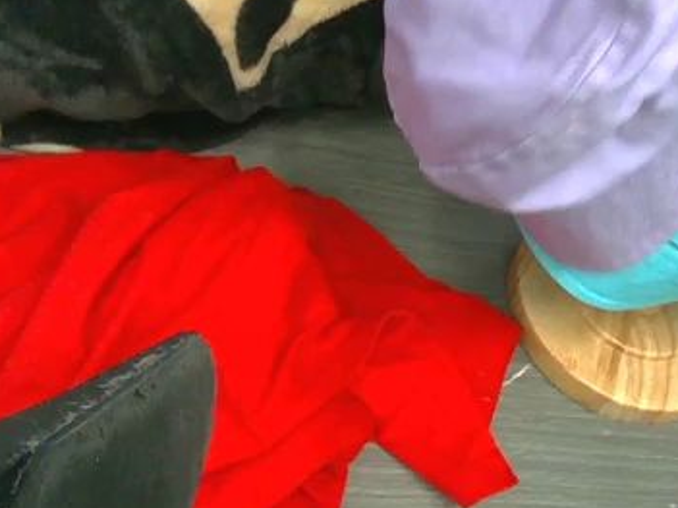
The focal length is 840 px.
<question>Estimate the distance between the camera and pixel (207,255).
A. 82.8 centimeters B. 40.4 centimeters</question>
<answer>B. 40.4 centimeters</answer>
<question>Estimate the distance between the camera and pixel (113,470).
A. 5.4 centimeters B. 23.2 centimeters C. 11.2 centimeters</question>
<answer>C. 11.2 centimeters</answer>
<question>Estimate the distance between the camera and pixel (10,130).
A. 22.3 centimeters B. 48.5 centimeters</question>
<answer>B. 48.5 centimeters</answer>
<question>Estimate the distance between the camera and pixel (128,269).
A. 39.0 centimeters B. 18.4 centimeters C. 82.6 centimeters D. 174.9 centimeters</question>
<answer>A. 39.0 centimeters</answer>
<question>Estimate the distance between the camera and pixel (398,439).
A. 64.2 centimeters B. 42.6 centimeters</question>
<answer>B. 42.6 centimeters</answer>
<question>Estimate the distance between the camera and pixel (460,225).
A. 88.4 centimeters B. 52.1 centimeters C. 150.1 centimeters</question>
<answer>B. 52.1 centimeters</answer>
<question>Depth to pixel (541,400), please.
A. 79.3 centimeters B. 27.2 centimeters C. 135.4 centimeters D. 46.5 centimeters</question>
<answer>D. 46.5 centimeters</answer>
